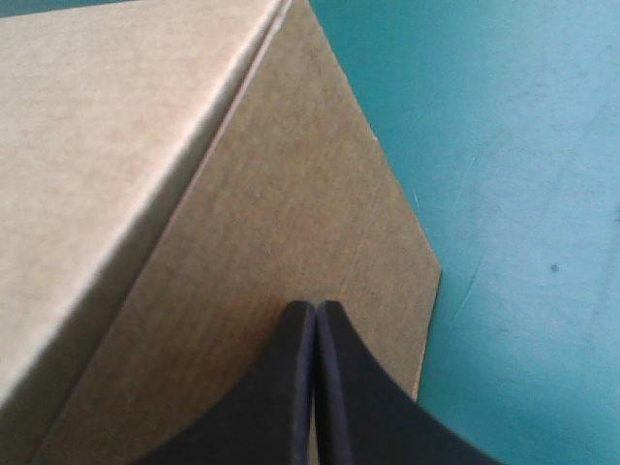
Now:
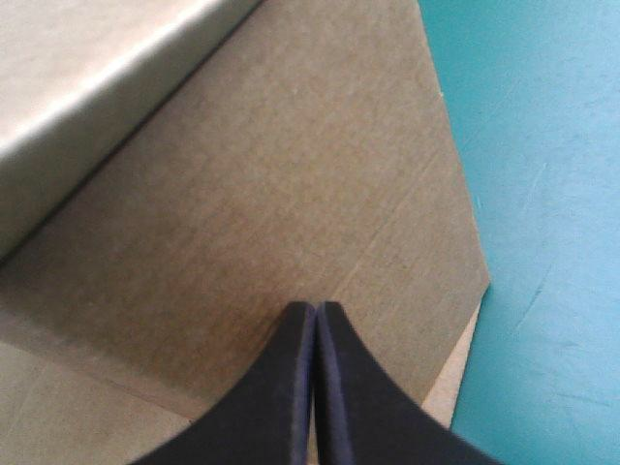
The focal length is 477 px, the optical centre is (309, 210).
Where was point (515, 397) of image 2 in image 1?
[456, 383]
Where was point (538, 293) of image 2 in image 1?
[471, 283]
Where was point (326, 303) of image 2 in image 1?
on the gripper
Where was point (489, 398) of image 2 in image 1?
[433, 386]
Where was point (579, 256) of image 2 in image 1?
[507, 247]
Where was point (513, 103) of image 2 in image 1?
[442, 98]
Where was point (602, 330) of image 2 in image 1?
[529, 316]
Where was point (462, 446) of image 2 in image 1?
on the gripper
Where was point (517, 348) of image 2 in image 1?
[456, 337]
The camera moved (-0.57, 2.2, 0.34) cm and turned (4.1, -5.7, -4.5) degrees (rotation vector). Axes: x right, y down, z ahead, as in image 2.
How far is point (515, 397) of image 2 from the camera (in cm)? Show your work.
In image 1: (456, 383)
Lens distortion: small
Without the rotation = (456, 383) rotated by (-4.1, 5.7, 4.5) degrees = (499, 444)
Disparity in y = 444 - 397 = 47 px
Pixels from centre = 444 - 210 = 234 px
Depth = (focal length · move down - pixels from centre · move ahead) / disparity = (477 · 2.2 - 234 · 0.34) / 47 = (1049.4 - 79.56) / 47 = 969.84 / 47 = 20.6 cm
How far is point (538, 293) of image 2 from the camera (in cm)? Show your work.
In image 1: (471, 283)
Lens distortion: small
Without the rotation = (471, 283) rotated by (-4.1, 5.7, 4.5) degrees = (521, 337)
Disparity in y = 337 - 293 = 44 px
Pixels from centre = 337 - 210 = 127 px
Depth = (focal length · move down - pixels from centre · move ahead) / disparity = (477 · 2.2 - 127 · 0.34) / 44 = (1049.4 - 43.18) / 44 = 1006.22 / 44 = 22.9 cm
